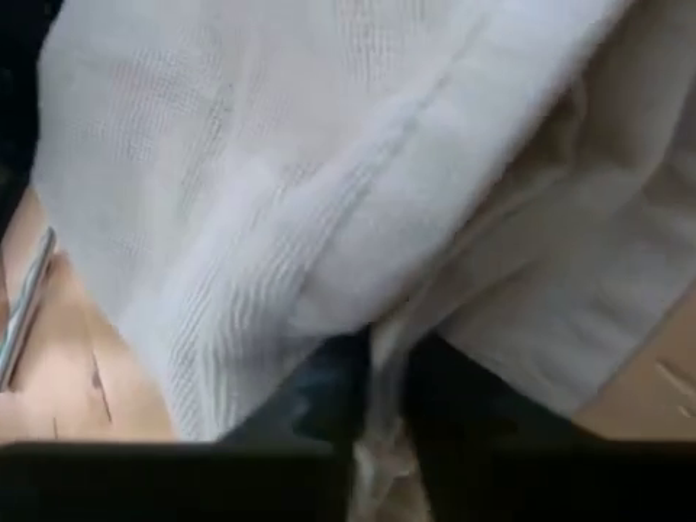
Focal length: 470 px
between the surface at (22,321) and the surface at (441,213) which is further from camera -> The more distant is the surface at (22,321).
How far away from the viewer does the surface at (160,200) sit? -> It's about 133 mm away.
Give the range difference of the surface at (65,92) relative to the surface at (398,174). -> by 63 mm
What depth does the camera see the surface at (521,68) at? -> About 79 mm.
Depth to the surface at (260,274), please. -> It's about 93 mm away.
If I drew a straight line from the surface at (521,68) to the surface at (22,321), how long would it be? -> Approximately 341 mm.
